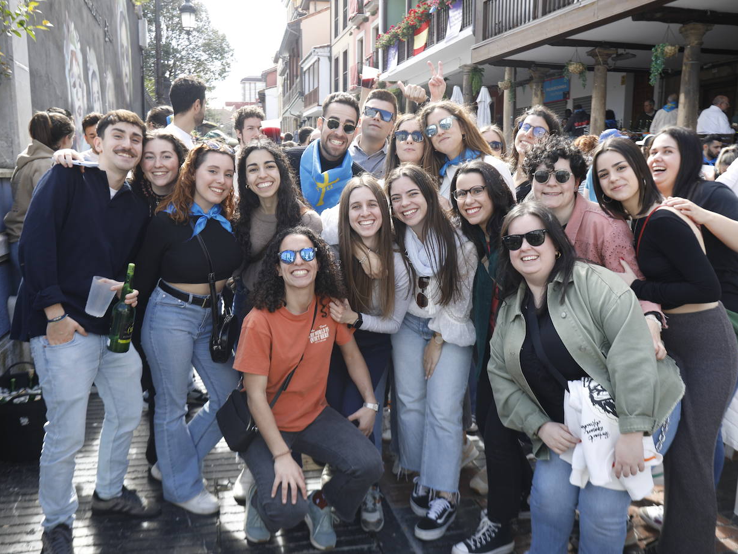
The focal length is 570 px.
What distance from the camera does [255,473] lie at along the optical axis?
281 centimetres

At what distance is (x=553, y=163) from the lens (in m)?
2.94

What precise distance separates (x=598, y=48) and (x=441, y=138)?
27.3 feet

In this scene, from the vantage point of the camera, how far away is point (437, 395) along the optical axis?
3128 mm

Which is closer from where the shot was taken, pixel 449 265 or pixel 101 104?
pixel 449 265

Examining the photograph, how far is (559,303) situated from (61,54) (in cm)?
659

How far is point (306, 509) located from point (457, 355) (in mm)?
1126

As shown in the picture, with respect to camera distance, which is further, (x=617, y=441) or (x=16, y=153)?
(x=16, y=153)

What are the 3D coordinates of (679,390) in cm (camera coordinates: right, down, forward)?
(134, 49, 246)

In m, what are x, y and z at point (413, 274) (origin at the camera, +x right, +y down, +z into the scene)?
(0.25, -0.01, 3.17)

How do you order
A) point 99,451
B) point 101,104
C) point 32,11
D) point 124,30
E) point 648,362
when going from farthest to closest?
point 124,30
point 101,104
point 32,11
point 99,451
point 648,362

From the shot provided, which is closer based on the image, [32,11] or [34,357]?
[34,357]

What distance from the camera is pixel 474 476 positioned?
11.9ft

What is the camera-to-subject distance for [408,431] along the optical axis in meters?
3.30

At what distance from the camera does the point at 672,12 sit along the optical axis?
7.89 meters

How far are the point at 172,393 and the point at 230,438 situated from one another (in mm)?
477

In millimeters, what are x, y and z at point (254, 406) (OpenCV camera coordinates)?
(-562, 631, 2777)

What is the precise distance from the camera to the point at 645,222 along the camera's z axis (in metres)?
2.64

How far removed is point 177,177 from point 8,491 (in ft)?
6.89

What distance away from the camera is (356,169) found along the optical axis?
4.20m

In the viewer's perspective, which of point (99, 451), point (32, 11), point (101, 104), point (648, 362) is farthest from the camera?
point (101, 104)

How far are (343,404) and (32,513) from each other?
1.80 metres

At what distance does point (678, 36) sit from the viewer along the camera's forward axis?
31.6ft
